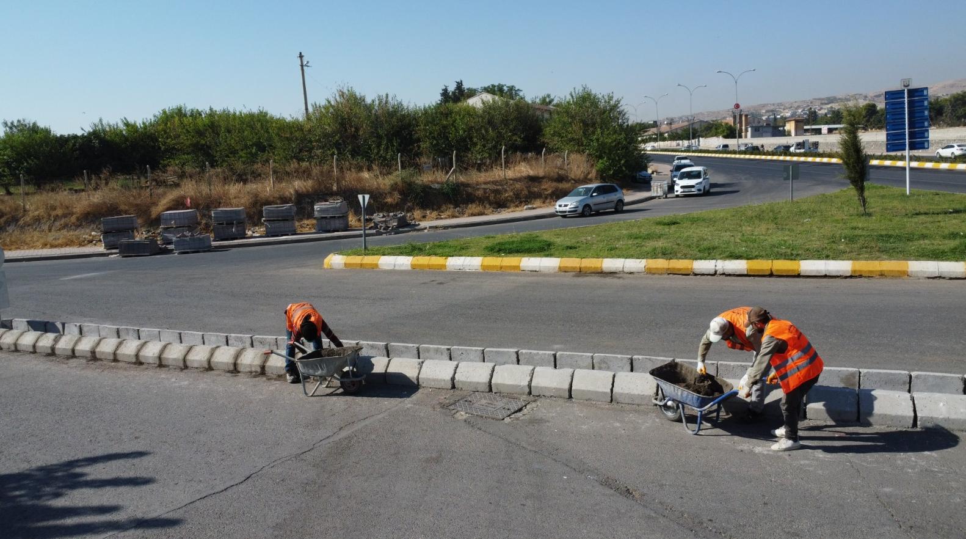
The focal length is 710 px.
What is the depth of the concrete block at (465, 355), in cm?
843.0
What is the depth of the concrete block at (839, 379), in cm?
690.2
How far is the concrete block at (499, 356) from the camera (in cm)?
826.2
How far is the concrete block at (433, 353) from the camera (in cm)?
860.2
